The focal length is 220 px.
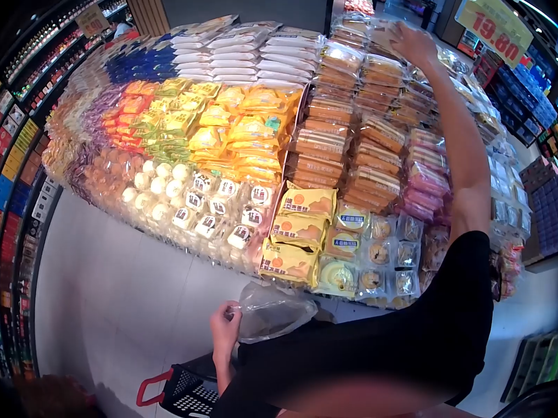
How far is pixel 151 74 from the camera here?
1.972ft

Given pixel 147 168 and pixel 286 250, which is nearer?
pixel 286 250

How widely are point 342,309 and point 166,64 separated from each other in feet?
5.977

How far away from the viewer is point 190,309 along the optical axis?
54.55 inches

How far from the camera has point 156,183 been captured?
66.0 cm

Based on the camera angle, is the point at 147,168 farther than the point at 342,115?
Yes

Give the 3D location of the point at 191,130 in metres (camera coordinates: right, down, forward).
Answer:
(-0.257, -0.230, 0.563)

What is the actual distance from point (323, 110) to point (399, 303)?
0.592 metres

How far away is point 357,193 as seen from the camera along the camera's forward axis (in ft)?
1.684

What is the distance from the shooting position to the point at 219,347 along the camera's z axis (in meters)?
0.404

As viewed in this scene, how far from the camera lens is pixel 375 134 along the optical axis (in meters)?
0.477

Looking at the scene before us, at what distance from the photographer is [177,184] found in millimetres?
644

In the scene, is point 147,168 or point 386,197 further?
point 147,168

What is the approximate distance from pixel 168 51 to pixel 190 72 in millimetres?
120

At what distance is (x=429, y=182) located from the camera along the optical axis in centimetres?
42.4

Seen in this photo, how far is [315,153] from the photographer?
0.492m

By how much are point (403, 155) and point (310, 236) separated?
329 millimetres

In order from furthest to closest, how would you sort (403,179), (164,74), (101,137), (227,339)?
(101,137)
(164,74)
(403,179)
(227,339)

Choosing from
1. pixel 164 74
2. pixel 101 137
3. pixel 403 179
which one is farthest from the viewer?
pixel 101 137

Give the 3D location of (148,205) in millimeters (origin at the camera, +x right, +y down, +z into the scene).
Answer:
(-424, -13, 610)

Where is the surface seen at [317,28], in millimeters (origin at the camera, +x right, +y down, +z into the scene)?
(127, -608, 527)

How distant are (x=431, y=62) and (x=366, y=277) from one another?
0.529 metres

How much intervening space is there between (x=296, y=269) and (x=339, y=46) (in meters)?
0.606
